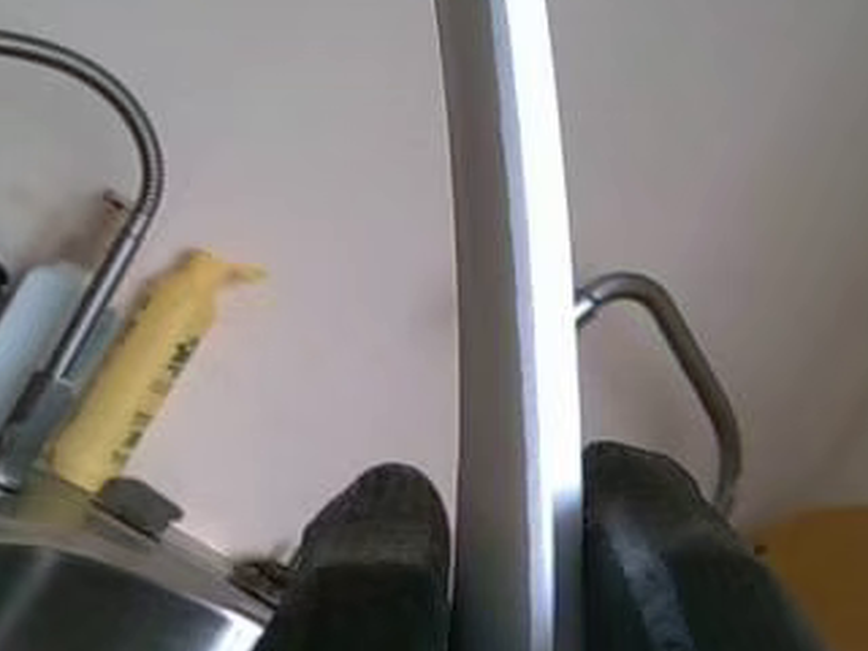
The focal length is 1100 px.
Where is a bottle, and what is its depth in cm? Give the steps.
Position in the image: (169, 326)
Endpoints: (63, 479), (221, 259)
Size in pixels = √((221 - 63)² + (479 - 259)²) = 271 px
True size ≈ 18.5 cm
Depth = focal length · true size / size in pixels = 1100 · 18.5 / 271 = 75.1 cm
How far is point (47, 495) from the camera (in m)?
0.704
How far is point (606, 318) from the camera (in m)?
0.824
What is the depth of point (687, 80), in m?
0.827
